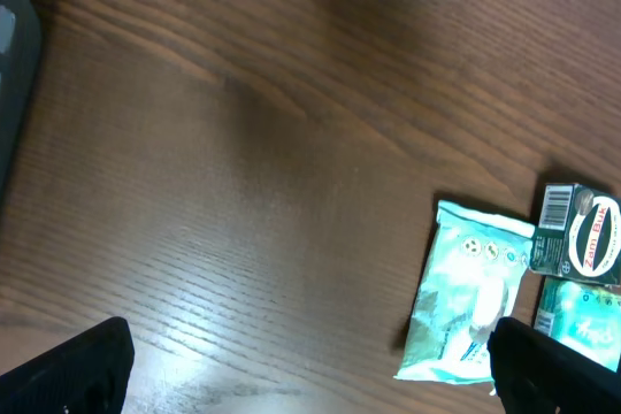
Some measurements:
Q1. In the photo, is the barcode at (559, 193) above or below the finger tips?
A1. above

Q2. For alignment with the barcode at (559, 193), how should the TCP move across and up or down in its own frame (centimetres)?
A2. right: 17.6 centimetres and down: 3.2 centimetres

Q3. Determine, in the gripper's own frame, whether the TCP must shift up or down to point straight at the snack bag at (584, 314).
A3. down

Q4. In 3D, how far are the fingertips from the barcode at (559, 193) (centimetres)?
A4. about 24.4 centimetres

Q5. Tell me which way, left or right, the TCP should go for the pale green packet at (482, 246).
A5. right

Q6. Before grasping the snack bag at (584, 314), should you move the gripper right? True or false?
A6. true

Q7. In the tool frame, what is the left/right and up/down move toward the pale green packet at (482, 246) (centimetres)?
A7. right: 11.5 centimetres and down: 5.8 centimetres

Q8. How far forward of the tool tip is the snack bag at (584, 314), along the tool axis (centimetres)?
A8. about 12.6 centimetres

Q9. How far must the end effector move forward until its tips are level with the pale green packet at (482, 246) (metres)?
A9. about 0.138 metres

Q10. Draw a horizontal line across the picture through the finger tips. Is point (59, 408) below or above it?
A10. below

